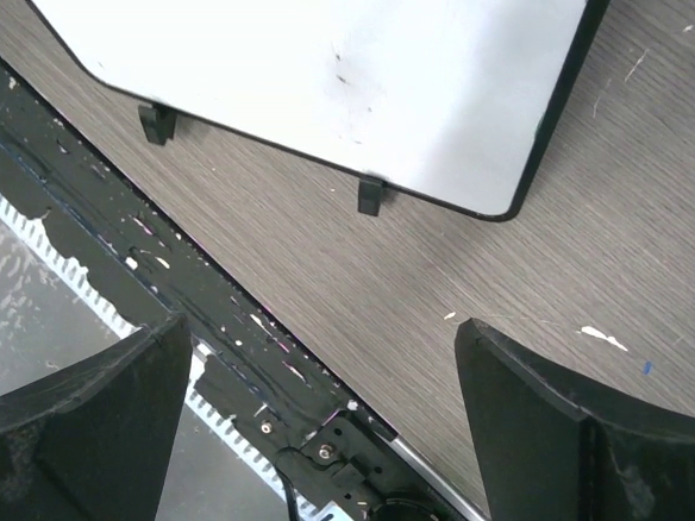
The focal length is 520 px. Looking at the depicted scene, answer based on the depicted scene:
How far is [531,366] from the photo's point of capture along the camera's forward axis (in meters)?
0.104

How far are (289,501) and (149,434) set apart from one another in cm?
32.9

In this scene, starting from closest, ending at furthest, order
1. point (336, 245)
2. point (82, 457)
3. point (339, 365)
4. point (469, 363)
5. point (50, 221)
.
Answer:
point (82, 457), point (469, 363), point (336, 245), point (339, 365), point (50, 221)

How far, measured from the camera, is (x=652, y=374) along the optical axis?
0.978 ft

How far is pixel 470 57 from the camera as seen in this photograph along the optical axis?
180 mm

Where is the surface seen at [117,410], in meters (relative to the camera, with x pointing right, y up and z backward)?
(-0.044, -0.029, -0.096)

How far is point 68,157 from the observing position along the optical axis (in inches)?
16.43

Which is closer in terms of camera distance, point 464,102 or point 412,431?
point 464,102

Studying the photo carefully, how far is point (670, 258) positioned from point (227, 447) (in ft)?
1.182

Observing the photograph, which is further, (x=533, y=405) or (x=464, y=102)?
(x=464, y=102)

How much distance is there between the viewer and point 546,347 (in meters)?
0.317

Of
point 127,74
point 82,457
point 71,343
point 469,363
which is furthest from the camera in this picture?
point 71,343

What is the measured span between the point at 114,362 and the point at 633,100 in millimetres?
270

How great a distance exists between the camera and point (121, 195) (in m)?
0.407

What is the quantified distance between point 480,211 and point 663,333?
0.416 ft

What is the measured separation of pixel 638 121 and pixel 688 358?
0.134 m

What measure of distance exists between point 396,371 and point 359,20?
0.241 meters

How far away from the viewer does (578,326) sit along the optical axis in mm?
306

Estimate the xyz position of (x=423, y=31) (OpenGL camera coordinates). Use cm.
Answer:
(2.6, 8.0, -18.0)

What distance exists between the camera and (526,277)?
1.014 ft

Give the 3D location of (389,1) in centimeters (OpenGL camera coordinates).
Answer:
(1.4, 8.7, -17.3)

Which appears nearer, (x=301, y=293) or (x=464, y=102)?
(x=464, y=102)

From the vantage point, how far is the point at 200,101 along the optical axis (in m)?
0.292
